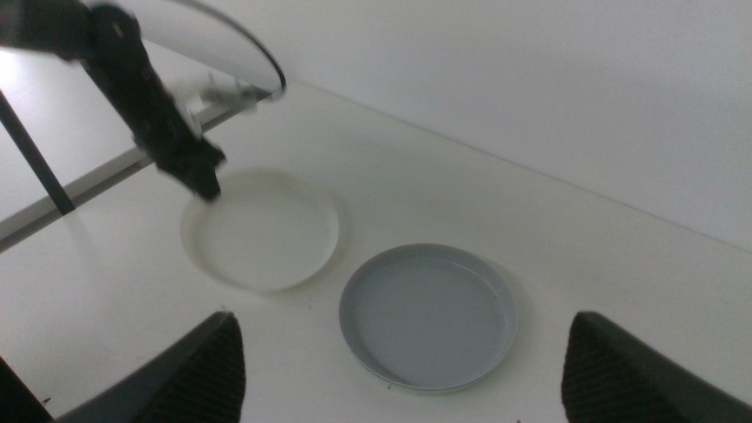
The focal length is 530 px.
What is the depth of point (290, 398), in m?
0.503
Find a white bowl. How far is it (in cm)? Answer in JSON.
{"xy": [261, 229], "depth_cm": 67.3}
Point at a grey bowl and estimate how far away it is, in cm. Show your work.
Location: (429, 316)
Edges: (344, 289), (512, 345)
Apparent span = √((512 - 344)² + (345 - 289)²) = 177 px
True span ≈ 18.4 cm
Distance from the camera = focal length · true span / apparent span = 530 · 18.4 / 177 = 55.1 cm
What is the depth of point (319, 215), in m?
0.687
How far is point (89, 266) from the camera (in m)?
0.645
